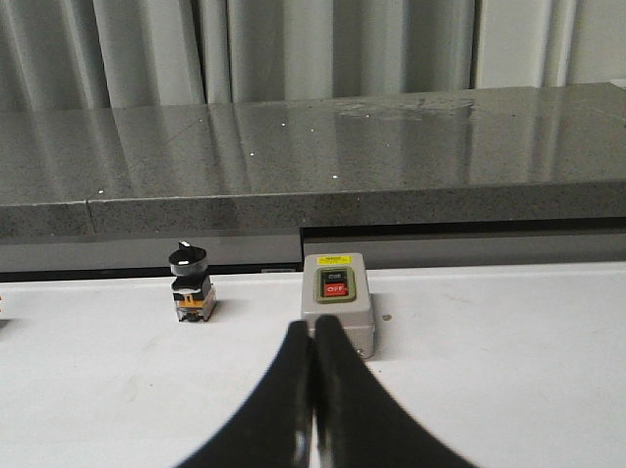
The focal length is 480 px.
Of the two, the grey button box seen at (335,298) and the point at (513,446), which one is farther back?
The grey button box seen at (335,298)
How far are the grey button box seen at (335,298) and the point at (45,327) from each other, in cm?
~29.1cm
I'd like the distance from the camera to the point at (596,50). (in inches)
~40.0in
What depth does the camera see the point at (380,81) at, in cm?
~111.4cm
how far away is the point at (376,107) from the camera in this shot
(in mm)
~940mm
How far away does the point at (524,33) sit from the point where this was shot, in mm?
~1007mm
